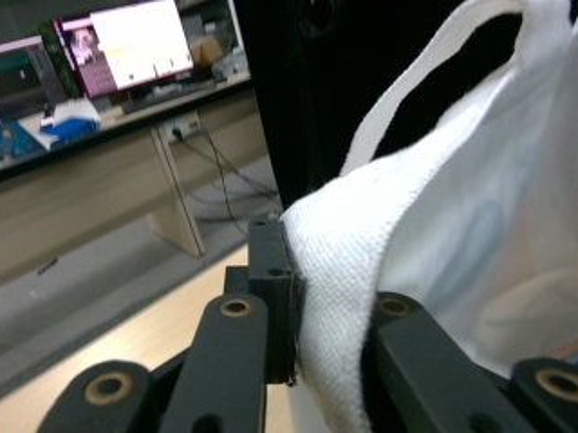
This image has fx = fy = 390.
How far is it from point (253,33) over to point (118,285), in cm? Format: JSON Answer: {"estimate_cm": 136}
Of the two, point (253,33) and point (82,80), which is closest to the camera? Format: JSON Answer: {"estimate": "point (253,33)"}
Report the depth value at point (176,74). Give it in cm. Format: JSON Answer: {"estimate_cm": 201}
